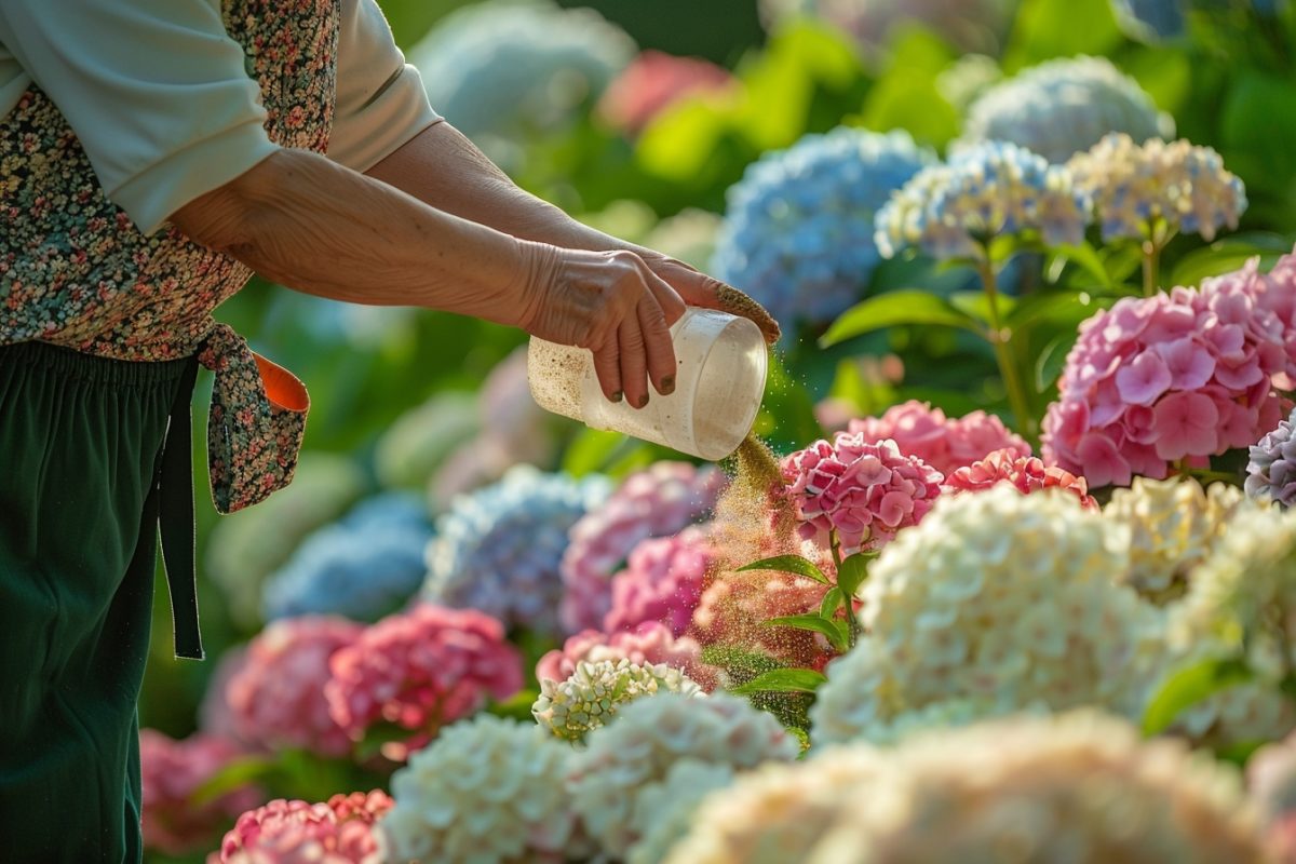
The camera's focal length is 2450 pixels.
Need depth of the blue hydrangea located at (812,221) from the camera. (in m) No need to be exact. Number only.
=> 2.3
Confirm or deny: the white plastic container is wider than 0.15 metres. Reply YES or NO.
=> NO
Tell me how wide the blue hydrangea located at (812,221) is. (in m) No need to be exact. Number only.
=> 0.2
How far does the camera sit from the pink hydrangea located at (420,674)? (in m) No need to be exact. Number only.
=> 2.1
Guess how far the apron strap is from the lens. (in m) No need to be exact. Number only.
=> 1.6
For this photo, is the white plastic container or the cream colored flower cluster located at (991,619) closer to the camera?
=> cream colored flower cluster
